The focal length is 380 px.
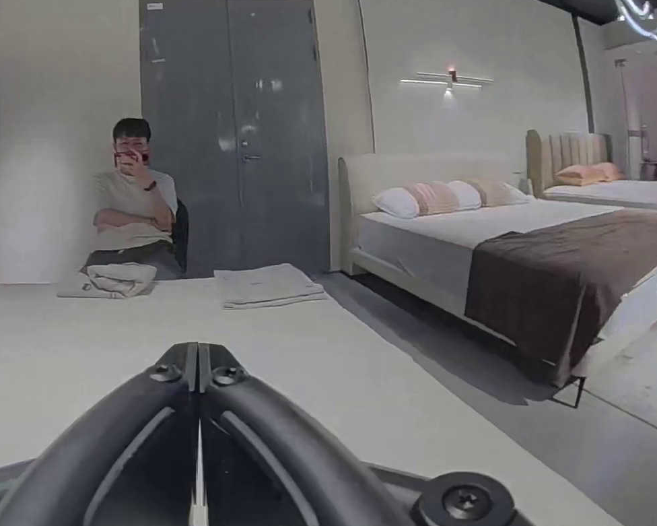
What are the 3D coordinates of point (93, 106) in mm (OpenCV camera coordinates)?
(-1683, -1115, 2232)

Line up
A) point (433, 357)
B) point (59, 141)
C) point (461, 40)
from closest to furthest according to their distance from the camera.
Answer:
point (433, 357) → point (59, 141) → point (461, 40)

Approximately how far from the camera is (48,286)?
1.051 metres

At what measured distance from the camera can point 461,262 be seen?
1877mm

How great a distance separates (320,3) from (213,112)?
135.6 centimetres

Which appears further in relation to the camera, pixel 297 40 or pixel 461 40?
pixel 461 40

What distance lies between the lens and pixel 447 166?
3.253 meters

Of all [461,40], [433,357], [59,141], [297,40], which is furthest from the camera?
[461,40]

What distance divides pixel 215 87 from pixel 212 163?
59.3 centimetres

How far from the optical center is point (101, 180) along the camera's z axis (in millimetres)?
1621

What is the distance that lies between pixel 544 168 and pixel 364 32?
243.9 cm

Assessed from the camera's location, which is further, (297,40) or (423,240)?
(297,40)

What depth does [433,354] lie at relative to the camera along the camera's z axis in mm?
1894

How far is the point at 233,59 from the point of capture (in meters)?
2.575

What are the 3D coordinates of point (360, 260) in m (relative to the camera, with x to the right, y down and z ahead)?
(0.244, -0.016, 2.948)

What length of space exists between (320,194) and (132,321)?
2357 mm

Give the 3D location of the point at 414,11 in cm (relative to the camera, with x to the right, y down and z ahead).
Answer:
(96.2, -224.0, 307.0)

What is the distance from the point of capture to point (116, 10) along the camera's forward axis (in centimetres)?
211.7

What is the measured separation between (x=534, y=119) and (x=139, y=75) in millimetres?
4115

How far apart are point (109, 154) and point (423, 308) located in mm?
2441

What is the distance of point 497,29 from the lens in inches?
137.91

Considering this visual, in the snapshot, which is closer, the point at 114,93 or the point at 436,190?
the point at 114,93

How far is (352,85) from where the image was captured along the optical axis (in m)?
2.993
